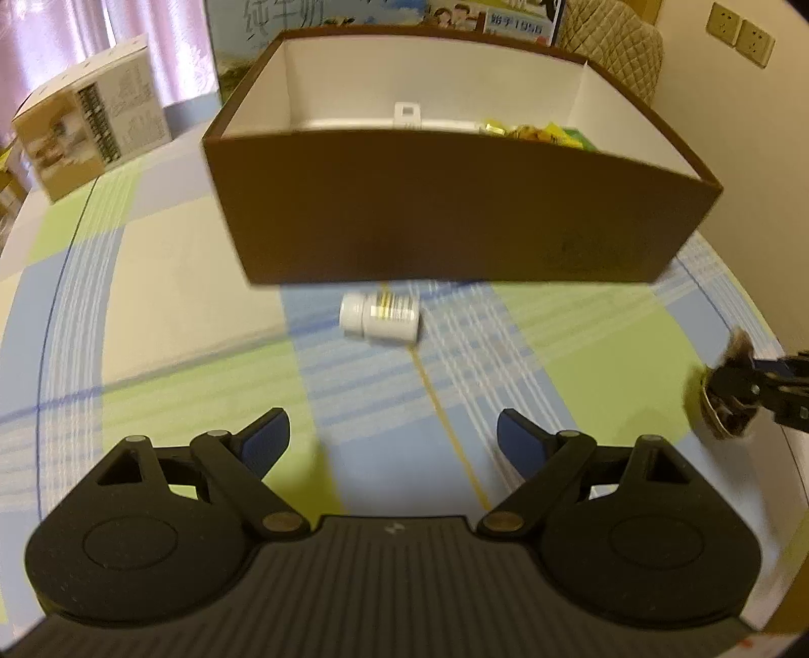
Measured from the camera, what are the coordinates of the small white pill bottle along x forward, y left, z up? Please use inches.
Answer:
(8.7, 0.2, 0.1)
